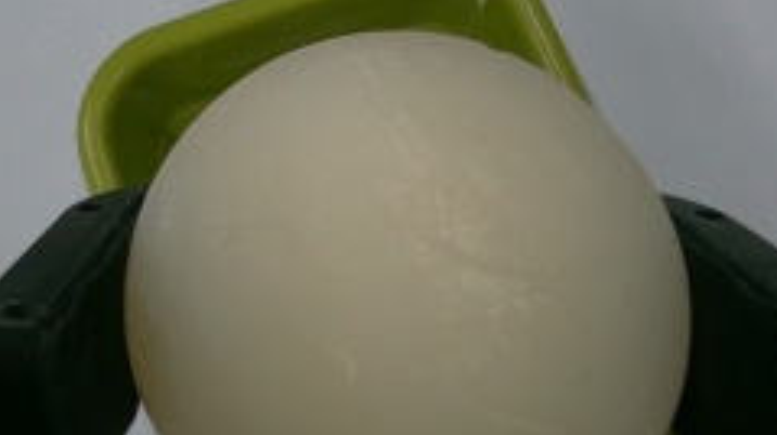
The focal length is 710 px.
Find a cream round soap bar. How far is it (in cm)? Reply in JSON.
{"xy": [408, 280], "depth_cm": 7.0}
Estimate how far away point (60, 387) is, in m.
0.066
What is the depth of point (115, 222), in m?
0.083
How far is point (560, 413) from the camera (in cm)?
7.0
